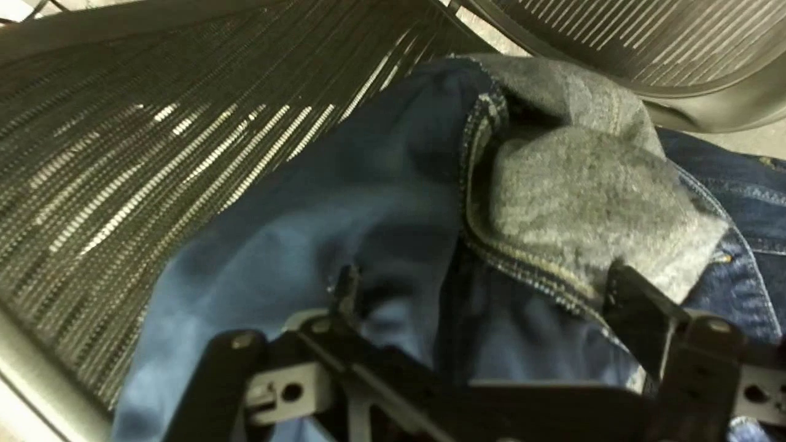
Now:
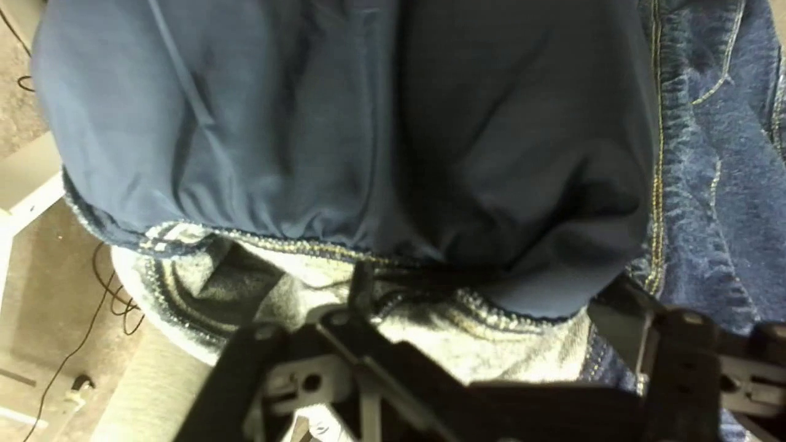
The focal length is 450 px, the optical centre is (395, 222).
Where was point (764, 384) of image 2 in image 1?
on the gripper
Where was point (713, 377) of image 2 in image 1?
on the gripper
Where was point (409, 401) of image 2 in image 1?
on the gripper
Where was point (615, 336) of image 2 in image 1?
on the gripper
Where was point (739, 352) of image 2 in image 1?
on the gripper
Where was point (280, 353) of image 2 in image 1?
on the gripper
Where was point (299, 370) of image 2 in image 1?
on the gripper
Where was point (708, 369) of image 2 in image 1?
on the gripper
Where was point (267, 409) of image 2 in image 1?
on the gripper
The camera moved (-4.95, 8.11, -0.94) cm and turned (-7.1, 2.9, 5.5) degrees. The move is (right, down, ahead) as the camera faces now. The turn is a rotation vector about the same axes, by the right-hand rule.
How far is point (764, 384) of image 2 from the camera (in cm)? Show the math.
In image 1: it moves with the camera, so can't triangulate
Depth by eye: about 11.1 cm
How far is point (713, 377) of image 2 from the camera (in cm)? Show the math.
In image 1: it moves with the camera, so can't triangulate
Depth by eye: about 8.9 cm
